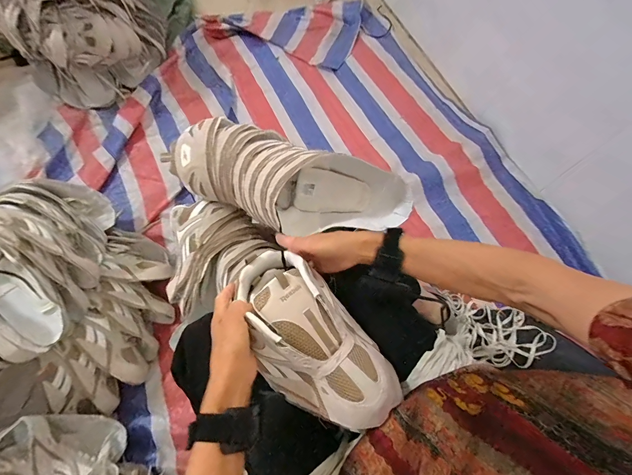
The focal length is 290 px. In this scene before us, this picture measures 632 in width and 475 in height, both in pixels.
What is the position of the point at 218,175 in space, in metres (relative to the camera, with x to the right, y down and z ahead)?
(-0.171, -0.108, 0.509)

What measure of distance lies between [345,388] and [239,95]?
39.72 inches

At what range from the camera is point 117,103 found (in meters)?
1.045

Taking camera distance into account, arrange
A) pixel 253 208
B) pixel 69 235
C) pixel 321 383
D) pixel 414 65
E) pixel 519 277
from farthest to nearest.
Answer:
pixel 414 65
pixel 69 235
pixel 253 208
pixel 321 383
pixel 519 277

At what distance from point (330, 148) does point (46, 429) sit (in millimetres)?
939

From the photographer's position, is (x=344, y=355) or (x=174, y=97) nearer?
(x=344, y=355)

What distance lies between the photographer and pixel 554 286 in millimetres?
292

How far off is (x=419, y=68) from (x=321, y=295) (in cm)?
100.0

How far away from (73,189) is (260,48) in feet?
2.659

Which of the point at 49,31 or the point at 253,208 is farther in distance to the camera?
the point at 49,31

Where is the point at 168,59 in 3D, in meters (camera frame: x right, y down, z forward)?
(-0.542, -0.652, 1.067)

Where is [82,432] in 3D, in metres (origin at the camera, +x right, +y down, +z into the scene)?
(-0.486, 0.406, 0.602)

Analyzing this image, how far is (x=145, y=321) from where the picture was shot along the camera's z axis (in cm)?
73.8

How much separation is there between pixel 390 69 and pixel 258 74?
478mm

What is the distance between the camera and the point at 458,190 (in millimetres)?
858

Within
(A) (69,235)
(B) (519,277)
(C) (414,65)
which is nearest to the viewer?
(B) (519,277)

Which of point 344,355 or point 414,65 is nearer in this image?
point 344,355

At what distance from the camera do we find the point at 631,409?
0.189 m

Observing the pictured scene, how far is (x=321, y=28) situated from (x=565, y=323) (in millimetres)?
1204

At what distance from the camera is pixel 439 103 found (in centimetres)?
97.6

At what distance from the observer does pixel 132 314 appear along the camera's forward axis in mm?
682

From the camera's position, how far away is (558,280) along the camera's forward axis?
29.3 cm

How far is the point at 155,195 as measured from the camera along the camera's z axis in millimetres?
889
